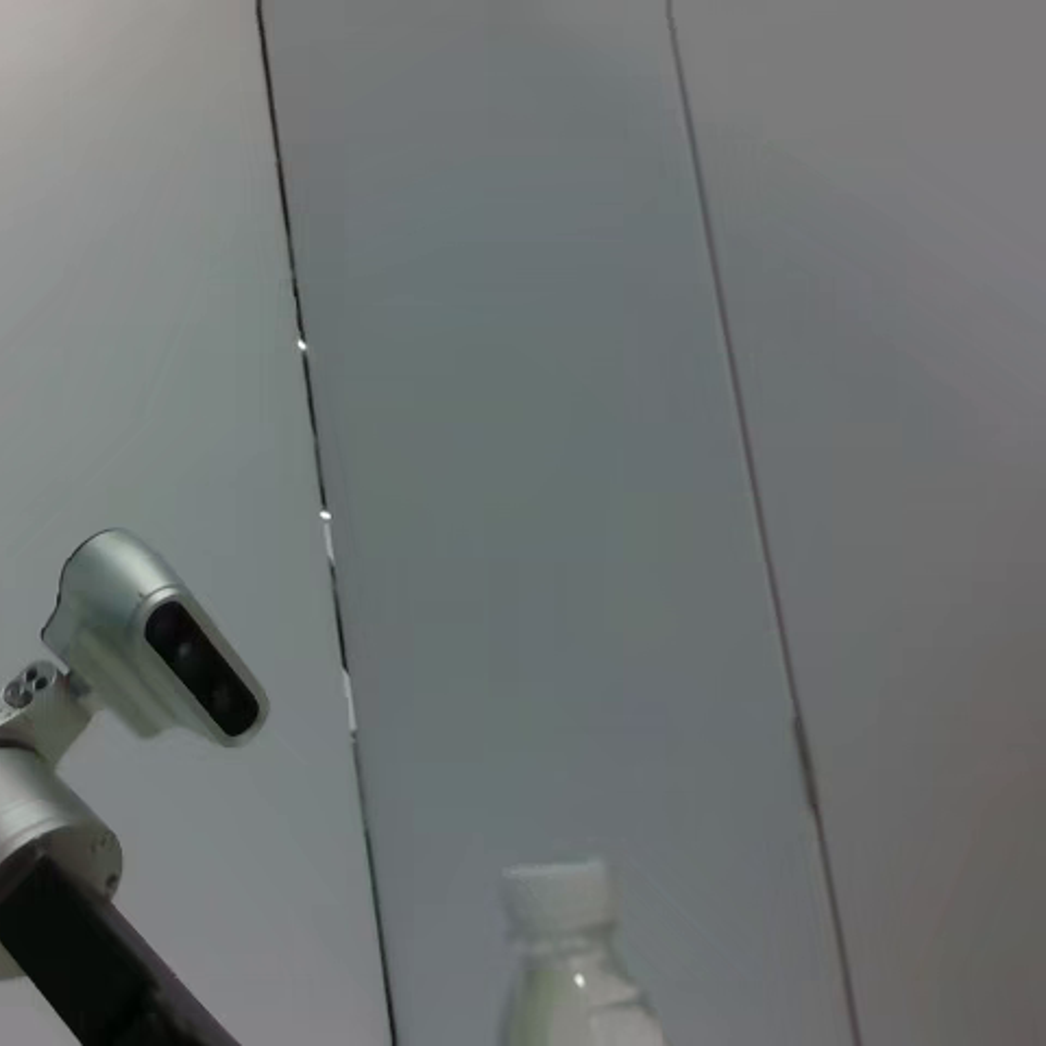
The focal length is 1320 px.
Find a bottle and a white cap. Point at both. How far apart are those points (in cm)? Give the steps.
Bottle: pixel (578, 996), depth ≈ 37.5 cm
White cap: pixel (550, 898), depth ≈ 37.9 cm
Offset in the image plane ≈ 2.7 cm
Depth offset = 37.9 − 37.5 = 0.4 cm
Distance = √(offset in the image plane² + depth offset²) = √(2.7² + 0.4²) = 2.7 cm
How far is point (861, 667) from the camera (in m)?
0.628
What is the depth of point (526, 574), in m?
0.818
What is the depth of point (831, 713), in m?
0.643
